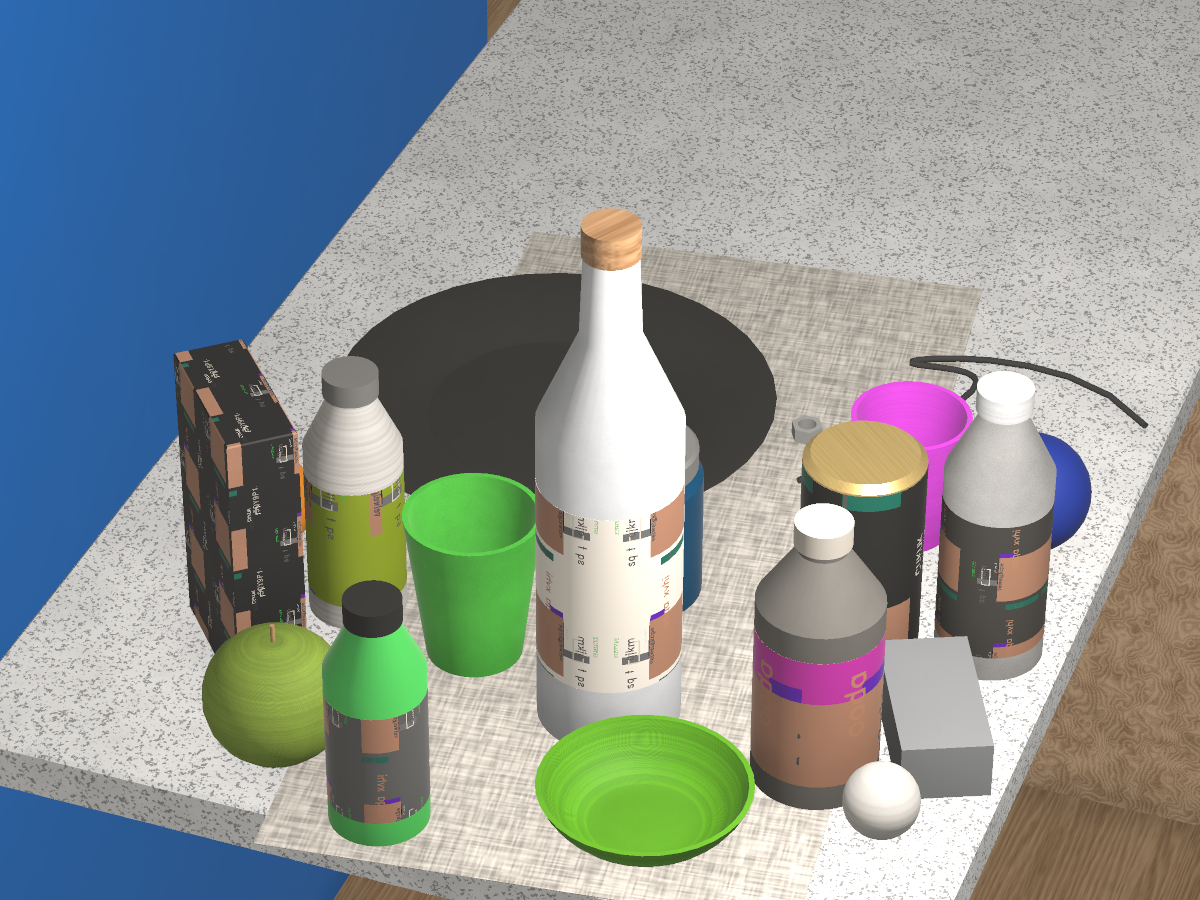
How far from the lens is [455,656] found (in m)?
2.282

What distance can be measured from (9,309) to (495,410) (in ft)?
1.320

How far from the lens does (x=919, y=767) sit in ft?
7.214

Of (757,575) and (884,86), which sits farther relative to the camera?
(884,86)

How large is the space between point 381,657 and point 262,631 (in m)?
0.112

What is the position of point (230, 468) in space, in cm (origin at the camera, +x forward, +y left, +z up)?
(218.2, 18.7, -0.9)

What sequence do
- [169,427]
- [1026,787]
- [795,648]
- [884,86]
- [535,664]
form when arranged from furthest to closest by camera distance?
[1026,787]
[169,427]
[884,86]
[535,664]
[795,648]

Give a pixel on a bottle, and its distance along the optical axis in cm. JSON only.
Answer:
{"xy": [376, 721], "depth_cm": 213.1}

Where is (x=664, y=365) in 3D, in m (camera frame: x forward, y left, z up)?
(2.522, -0.038, 0.050)

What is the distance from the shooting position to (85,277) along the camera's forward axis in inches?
111.45

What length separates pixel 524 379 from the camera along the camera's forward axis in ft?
8.243

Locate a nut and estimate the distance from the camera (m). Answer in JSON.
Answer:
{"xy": [805, 428], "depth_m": 2.477}

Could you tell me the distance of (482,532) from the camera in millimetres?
2304

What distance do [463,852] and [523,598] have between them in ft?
0.527

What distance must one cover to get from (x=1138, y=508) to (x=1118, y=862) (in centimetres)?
122.7

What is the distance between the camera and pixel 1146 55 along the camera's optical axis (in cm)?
283.0

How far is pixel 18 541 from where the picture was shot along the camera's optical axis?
2.817 m

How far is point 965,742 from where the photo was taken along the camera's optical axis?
86.48 inches

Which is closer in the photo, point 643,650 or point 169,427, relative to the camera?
point 643,650
